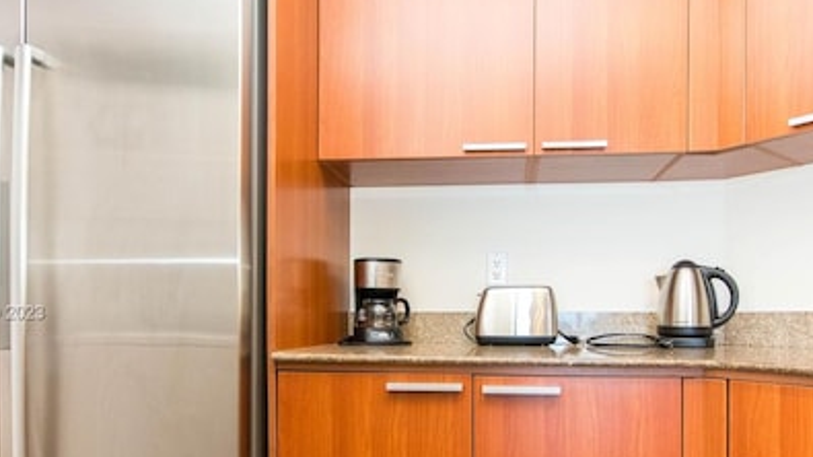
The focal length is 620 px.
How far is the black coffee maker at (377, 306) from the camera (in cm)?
180.5
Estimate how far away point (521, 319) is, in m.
1.78
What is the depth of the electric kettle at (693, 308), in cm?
175.8
